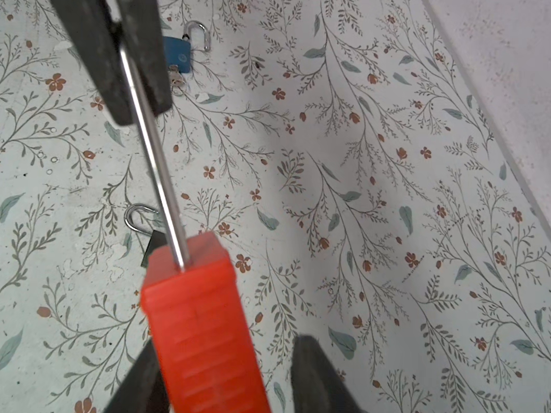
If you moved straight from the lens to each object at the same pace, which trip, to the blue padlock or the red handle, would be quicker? the red handle
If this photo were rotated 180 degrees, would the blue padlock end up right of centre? yes
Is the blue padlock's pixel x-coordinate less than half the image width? yes
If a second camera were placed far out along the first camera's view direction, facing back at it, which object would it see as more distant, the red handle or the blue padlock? the red handle
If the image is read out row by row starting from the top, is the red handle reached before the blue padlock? no
